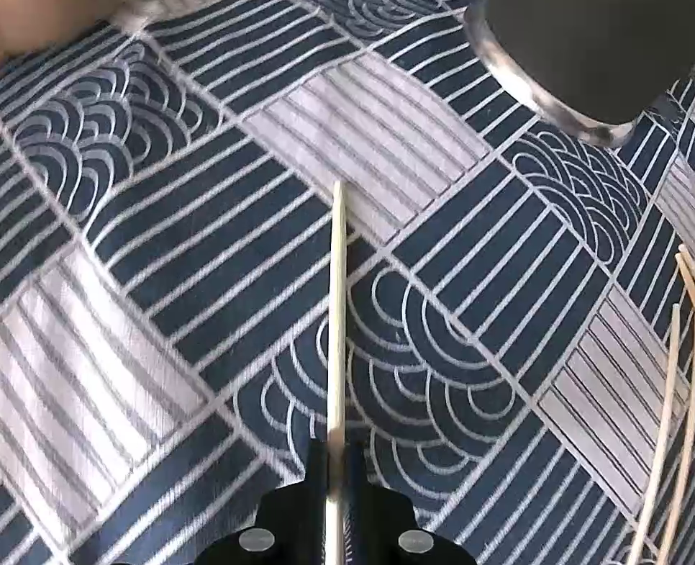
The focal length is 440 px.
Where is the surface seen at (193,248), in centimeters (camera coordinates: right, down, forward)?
(-4.9, -1.2, 13.7)

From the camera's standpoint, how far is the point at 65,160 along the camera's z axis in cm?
13.8

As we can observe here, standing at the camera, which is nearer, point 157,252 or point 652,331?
point 157,252

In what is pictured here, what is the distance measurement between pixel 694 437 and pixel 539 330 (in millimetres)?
112

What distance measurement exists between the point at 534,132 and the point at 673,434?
0.155 metres

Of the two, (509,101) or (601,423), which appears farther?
(509,101)

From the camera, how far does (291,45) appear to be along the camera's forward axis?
0.581 ft

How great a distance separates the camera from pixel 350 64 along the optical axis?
18.0cm

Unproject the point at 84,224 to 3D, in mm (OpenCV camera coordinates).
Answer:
(-89, -22, 132)

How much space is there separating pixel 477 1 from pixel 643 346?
0.208 metres

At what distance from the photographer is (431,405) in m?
0.136

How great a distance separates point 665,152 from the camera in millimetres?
221

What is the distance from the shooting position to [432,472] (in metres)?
0.129

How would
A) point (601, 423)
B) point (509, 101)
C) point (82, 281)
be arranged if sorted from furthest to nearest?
point (509, 101) > point (601, 423) > point (82, 281)

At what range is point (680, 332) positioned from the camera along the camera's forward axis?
17.4 cm

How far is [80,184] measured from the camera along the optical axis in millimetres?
136

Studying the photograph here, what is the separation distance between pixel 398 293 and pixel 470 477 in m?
0.066

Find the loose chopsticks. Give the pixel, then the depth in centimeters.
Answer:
[691, 412], 15.8 centimeters

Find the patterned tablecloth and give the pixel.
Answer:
(160, 280)
